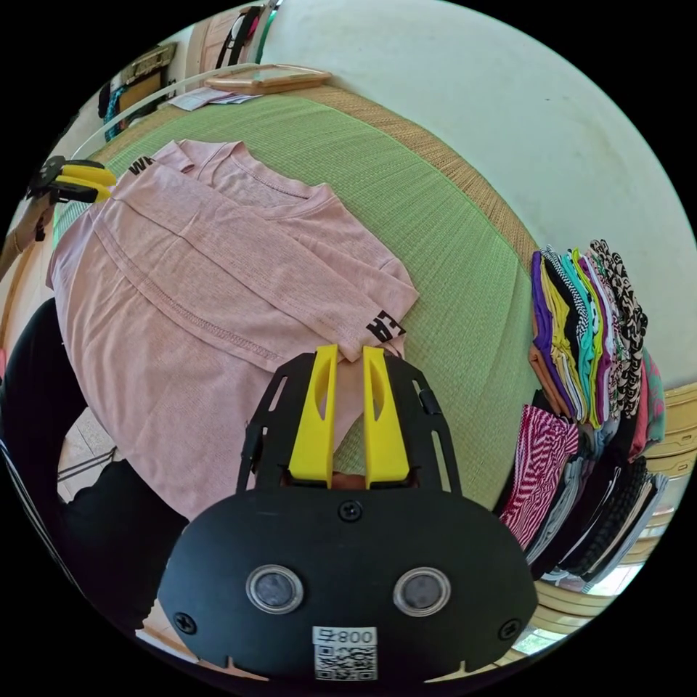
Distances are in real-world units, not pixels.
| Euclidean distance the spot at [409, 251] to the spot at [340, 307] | 19 centimeters |
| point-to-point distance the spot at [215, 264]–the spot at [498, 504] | 71 centimeters |
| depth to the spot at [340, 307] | 26 centimeters |
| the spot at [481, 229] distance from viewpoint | 43 centimeters |
